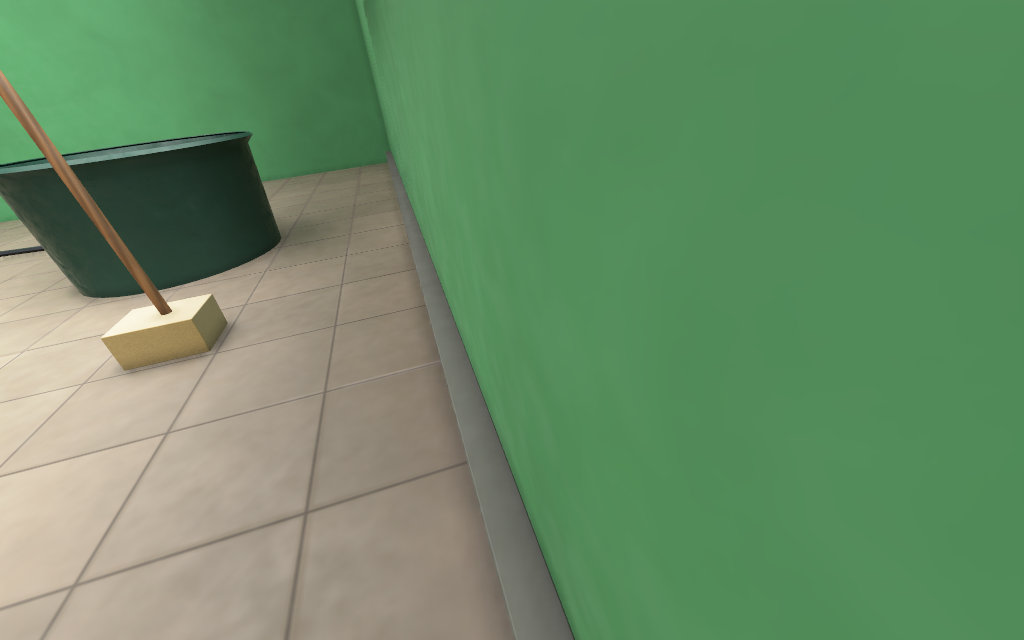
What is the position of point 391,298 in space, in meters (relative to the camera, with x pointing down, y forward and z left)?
(-0.065, 1.234, 0.367)

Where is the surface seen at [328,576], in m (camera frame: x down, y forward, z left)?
(0.335, 0.529, 0.240)

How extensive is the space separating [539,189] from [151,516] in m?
0.830

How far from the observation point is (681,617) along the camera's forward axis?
139 millimetres

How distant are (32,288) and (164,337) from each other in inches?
51.30

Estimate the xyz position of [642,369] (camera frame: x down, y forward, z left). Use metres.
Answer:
(0.015, 0.124, -0.040)

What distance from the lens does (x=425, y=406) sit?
79.5cm

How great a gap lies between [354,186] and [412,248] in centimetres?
192.7

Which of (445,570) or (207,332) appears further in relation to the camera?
(207,332)

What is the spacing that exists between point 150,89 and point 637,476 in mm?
4417

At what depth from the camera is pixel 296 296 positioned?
132.3 cm

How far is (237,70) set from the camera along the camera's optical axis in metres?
3.164

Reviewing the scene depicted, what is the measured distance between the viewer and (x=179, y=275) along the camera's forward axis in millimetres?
1513

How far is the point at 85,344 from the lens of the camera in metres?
1.184

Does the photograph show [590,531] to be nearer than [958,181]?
No

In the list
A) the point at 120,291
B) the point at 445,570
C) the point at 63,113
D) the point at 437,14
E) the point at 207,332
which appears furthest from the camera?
the point at 63,113

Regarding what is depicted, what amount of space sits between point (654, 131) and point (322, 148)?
413.8 centimetres

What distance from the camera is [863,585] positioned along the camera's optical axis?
0.223 feet

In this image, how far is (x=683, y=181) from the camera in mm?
87

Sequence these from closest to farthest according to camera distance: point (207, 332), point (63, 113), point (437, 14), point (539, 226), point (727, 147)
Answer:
point (727, 147), point (539, 226), point (437, 14), point (207, 332), point (63, 113)

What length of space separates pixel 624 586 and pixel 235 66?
4241mm

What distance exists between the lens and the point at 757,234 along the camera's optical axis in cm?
7.2

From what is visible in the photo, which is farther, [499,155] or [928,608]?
[499,155]
